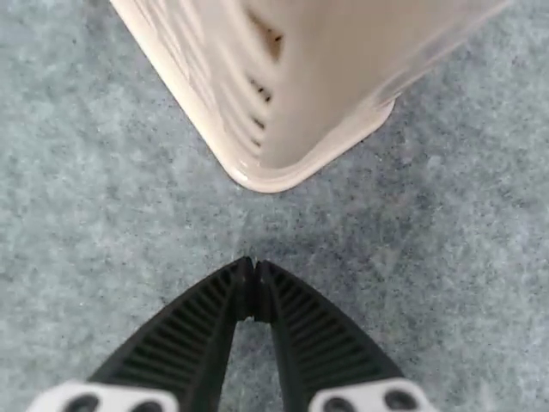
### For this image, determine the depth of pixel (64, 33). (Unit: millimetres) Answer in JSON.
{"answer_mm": 142}

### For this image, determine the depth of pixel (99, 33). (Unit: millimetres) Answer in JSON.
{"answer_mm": 143}

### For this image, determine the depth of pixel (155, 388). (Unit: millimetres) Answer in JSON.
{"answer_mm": 78}

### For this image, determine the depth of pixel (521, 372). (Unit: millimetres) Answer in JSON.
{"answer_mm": 141}

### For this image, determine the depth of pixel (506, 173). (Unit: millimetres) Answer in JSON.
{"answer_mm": 150}

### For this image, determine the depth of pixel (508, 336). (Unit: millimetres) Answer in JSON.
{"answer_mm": 142}

